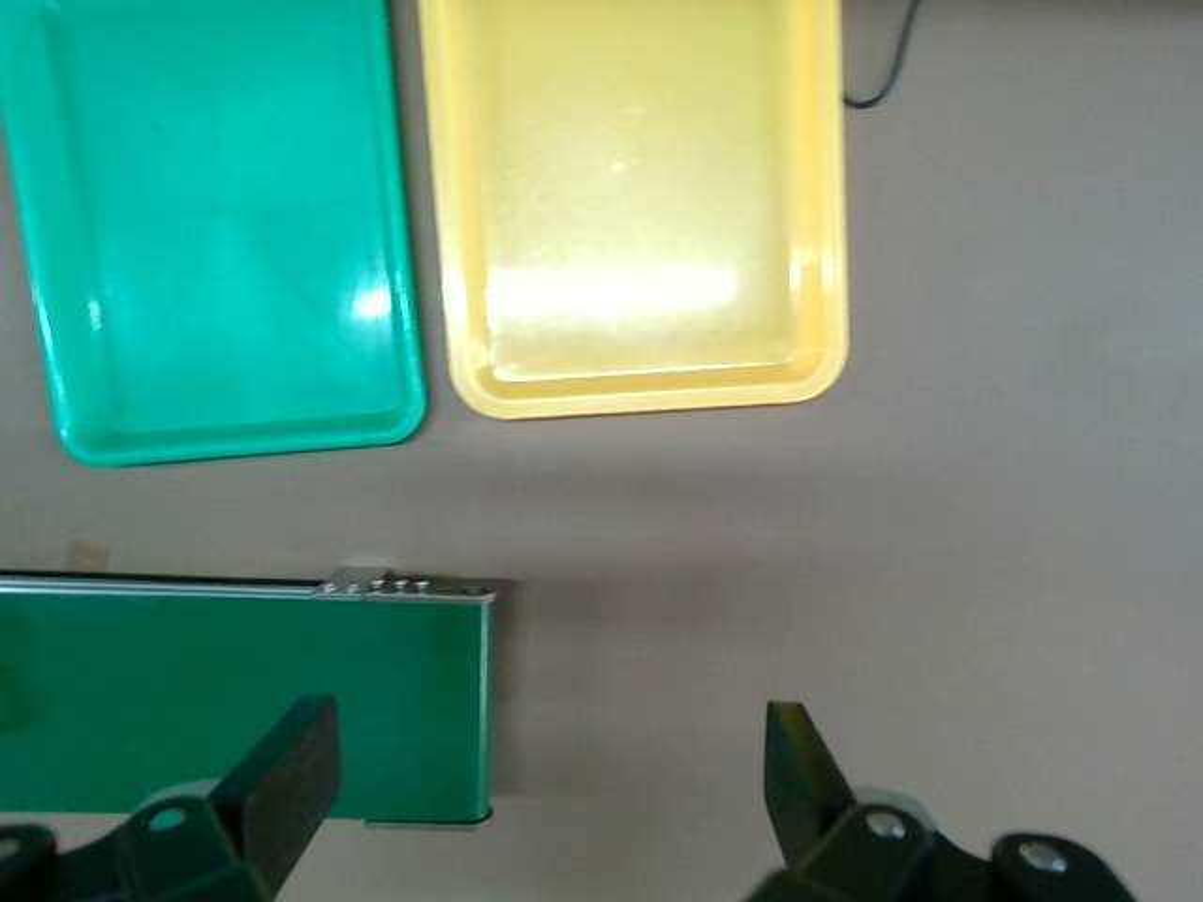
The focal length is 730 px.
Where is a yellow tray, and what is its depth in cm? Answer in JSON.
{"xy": [641, 151], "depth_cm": 49.4}
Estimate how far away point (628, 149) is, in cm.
49.3
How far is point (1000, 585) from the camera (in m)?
0.531
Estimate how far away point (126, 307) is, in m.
0.503
